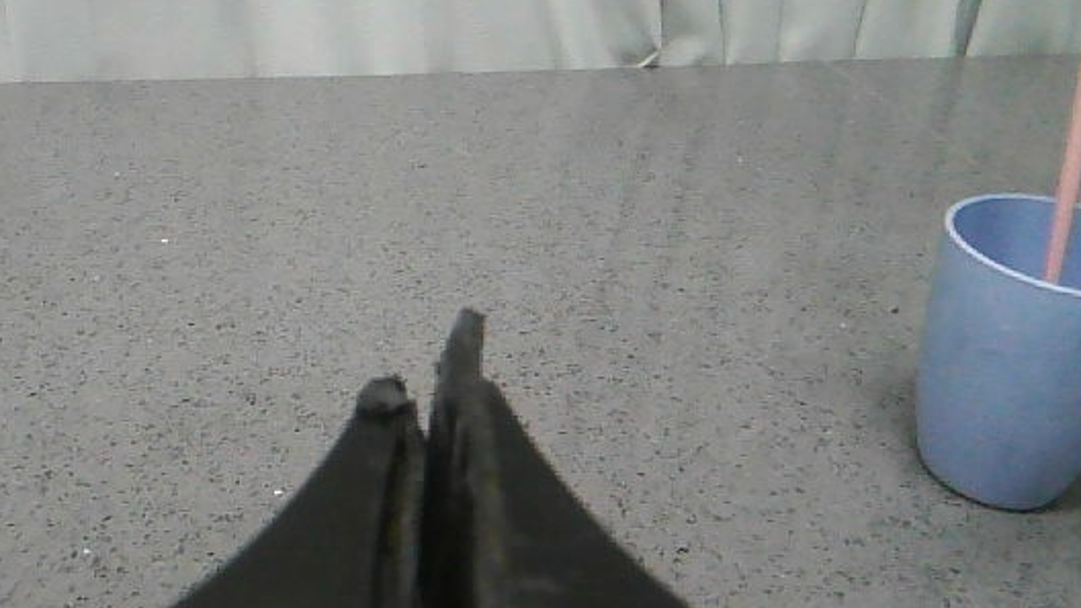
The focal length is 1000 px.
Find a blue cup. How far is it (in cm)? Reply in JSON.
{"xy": [1006, 371], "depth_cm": 35.9}
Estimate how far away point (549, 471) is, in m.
0.095
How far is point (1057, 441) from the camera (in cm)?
36.7
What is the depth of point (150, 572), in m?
0.358
